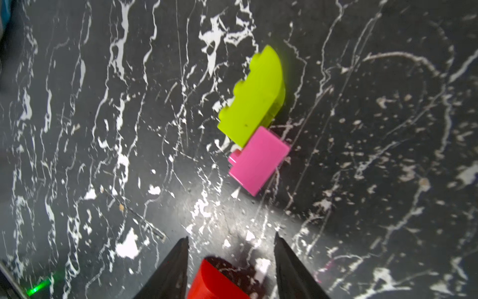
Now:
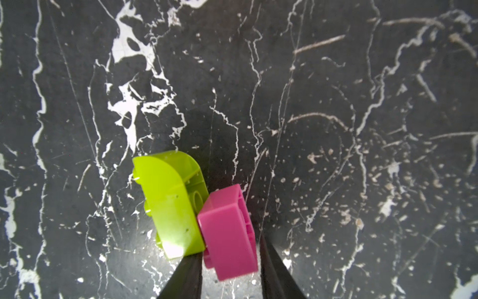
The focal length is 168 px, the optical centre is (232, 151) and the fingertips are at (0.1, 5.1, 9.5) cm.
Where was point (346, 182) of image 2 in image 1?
[420, 134]
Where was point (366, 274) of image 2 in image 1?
[417, 242]
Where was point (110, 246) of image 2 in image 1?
[178, 151]
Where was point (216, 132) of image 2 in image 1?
[284, 65]
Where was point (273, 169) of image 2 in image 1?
[334, 107]
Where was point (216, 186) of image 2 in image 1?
[273, 116]
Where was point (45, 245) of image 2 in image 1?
[137, 140]
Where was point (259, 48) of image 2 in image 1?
out of view
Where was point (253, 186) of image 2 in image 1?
[309, 121]
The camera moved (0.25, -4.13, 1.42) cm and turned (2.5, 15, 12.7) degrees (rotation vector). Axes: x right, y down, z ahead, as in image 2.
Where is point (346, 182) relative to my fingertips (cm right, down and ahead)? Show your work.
Match in image 1: (420, 134)
Lens distortion: small
Without the rotation = (420, 134) rotated by (-2.5, -15, -12.7) degrees = (336, 116)
Shift in y = 116 - 182 = -66 px
Pixels from centre = 116 - 151 = -35 px
Depth = (focal length · move down - pixels from centre · move ahead) / shift = (168 · (-4.13) - (-35) · 1.42) / (-66) = (-693.84 - (-49.7)) / (-66) = -644.14 / (-66) = 9.8 cm
Right of the camera = (x - centre x) · depth / focal length = (346 - 232) · 9.8 / 168 = 6.7 cm
Down from the camera = (y - centre y) · depth / focal length = (182 - 151) · 9.8 / 168 = 1.8 cm
Offset = (right, down, depth) - fingertips = (6.7, 1.8, 9.8) - (0.1, 5.1, 9.5) = (6.6, -3.3, 0.3) cm
Would the fingertips close on that exact spot? no
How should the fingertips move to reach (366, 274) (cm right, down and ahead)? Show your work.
Match in image 1: (417, 242)
Lens distortion: small
Without the rotation = (417, 242) rotated by (-2.5, -15, -12.7) degrees = (354, 200)
Shift in y = 200 - 274 = -74 px
Pixels from centre = 200 - 151 = 49 px
Depth = (focal length · move down - pixels from centre · move ahead) / shift = (168 · (-4.13) - 49 · 1.42) / (-74) = (-693.84 - 69.58) / (-74) = -763.42 / (-74) = 10.3 cm
Right of the camera ≈ 8.3 cm
Down from the camera ≈ 7.1 cm
Offset = (right, down, depth) - fingertips = (8.3, 7.1, 10.3) - (0.1, 5.1, 9.5) = (8.2, 2.0, 0.8) cm
Would the fingertips close on that exact spot? no
